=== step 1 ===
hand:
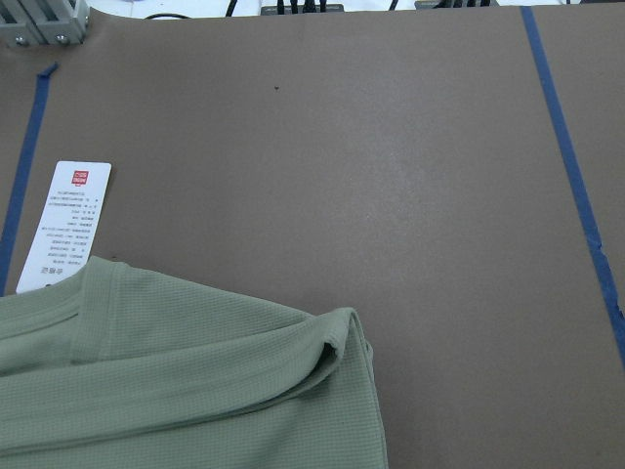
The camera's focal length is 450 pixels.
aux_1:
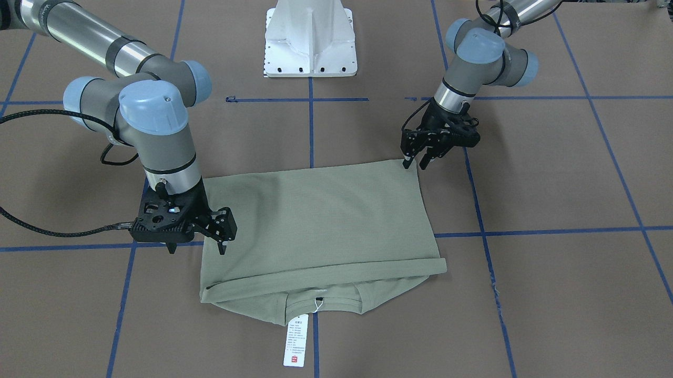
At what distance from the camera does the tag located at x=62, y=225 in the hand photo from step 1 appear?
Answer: It's 31.1 cm away.
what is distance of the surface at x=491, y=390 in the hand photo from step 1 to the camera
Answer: 26.9 cm or so.
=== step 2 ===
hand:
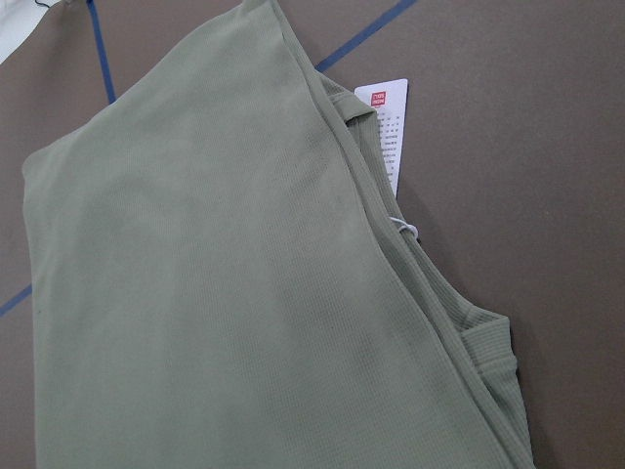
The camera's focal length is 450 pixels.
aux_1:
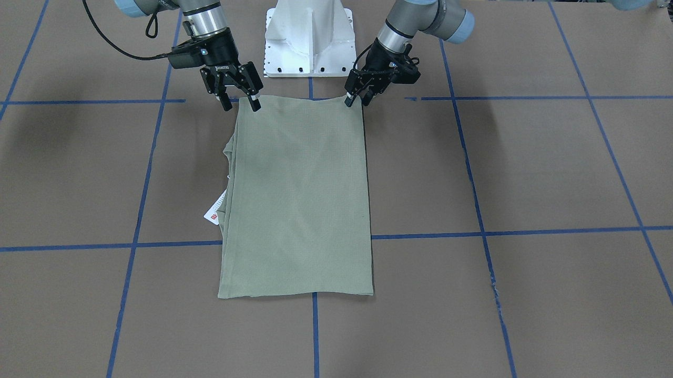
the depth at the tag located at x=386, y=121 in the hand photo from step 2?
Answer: About 31.2 cm.
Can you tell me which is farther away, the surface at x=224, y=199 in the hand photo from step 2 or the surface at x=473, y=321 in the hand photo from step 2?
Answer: Farther: the surface at x=224, y=199 in the hand photo from step 2
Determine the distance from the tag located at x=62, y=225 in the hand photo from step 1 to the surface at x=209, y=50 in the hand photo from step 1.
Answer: ~18.0 cm
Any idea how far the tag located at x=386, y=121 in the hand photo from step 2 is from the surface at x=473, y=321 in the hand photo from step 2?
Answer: About 14.7 cm, straight-line.
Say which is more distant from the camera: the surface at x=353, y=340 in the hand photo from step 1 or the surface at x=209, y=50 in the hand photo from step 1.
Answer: The surface at x=209, y=50 in the hand photo from step 1 is further away.
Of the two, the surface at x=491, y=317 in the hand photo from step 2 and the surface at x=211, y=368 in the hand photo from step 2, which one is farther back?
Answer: That's the surface at x=211, y=368 in the hand photo from step 2.
